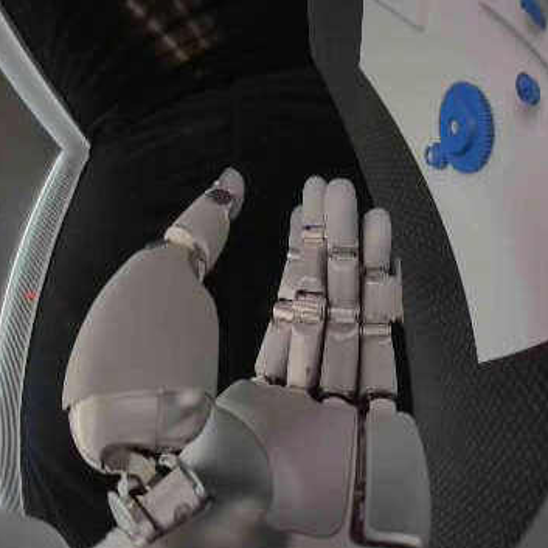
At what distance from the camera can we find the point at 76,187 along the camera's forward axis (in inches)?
45.14

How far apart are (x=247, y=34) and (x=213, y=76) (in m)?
0.307

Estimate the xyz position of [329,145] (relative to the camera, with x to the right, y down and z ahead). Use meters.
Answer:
(0.259, -0.455, 0.875)

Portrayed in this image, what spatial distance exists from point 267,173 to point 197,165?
365 mm

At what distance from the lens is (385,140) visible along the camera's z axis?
0.283 meters

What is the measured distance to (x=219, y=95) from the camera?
1074 millimetres

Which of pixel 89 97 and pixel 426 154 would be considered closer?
pixel 426 154

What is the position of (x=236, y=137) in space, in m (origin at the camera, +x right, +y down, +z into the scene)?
(-0.175, -0.543, 0.961)

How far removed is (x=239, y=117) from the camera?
3.264 feet

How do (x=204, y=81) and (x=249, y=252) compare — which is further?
(x=204, y=81)

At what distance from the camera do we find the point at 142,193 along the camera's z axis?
0.971 meters

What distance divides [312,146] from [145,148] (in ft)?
3.275

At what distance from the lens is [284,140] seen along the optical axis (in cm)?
91.3

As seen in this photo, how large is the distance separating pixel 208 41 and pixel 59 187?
4.560 feet

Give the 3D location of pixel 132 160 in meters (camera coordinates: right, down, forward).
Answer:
(-0.868, -0.568, 1.063)

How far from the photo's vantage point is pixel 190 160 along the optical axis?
970 mm

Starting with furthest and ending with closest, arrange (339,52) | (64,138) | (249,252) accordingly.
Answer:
(64,138) → (249,252) → (339,52)

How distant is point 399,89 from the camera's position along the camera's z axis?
21.1 centimetres

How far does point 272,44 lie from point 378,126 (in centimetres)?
104.9

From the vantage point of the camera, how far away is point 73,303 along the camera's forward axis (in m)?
0.872

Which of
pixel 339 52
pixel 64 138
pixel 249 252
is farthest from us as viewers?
pixel 64 138

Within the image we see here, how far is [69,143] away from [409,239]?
210.9 centimetres

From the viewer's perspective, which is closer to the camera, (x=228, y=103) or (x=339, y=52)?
(x=339, y=52)
